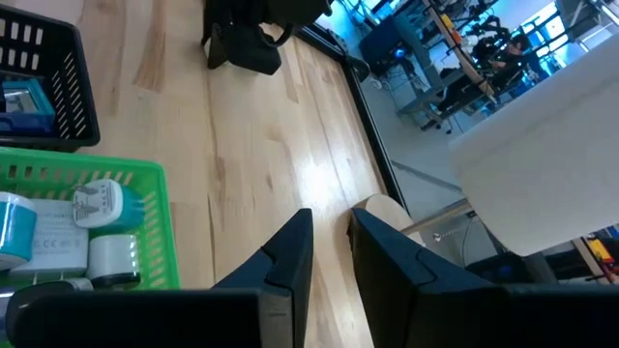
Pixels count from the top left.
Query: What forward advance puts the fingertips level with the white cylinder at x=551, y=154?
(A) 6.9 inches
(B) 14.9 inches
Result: (A) 6.9 inches
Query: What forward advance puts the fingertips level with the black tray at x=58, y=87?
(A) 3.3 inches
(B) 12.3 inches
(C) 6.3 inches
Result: (C) 6.3 inches
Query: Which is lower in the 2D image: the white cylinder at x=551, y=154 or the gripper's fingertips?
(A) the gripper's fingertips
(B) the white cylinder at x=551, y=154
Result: (A) the gripper's fingertips
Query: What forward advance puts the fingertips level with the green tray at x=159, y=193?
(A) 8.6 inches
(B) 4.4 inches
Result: (B) 4.4 inches
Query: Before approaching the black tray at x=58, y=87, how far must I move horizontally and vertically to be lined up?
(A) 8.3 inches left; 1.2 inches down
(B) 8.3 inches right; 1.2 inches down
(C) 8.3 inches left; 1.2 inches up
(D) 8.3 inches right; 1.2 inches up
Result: (C) 8.3 inches left; 1.2 inches up
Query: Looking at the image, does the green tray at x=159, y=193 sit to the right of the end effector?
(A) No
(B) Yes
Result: (A) No
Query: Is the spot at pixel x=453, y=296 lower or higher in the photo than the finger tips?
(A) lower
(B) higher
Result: (A) lower
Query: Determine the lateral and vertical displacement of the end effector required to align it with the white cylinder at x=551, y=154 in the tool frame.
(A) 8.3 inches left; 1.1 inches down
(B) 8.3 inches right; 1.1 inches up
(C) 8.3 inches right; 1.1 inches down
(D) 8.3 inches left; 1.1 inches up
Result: (C) 8.3 inches right; 1.1 inches down
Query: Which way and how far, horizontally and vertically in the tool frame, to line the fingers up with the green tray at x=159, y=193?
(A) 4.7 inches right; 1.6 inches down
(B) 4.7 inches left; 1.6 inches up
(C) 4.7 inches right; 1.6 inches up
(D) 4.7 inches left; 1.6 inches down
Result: (D) 4.7 inches left; 1.6 inches down
